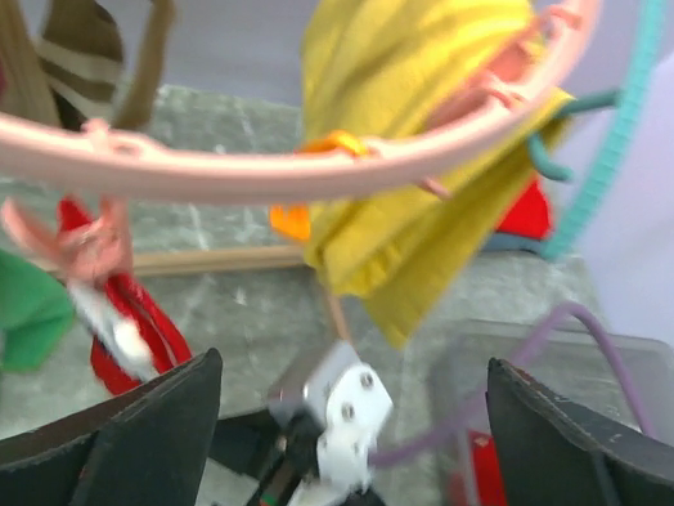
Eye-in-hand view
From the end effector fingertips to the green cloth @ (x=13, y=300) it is 374 millimeters.
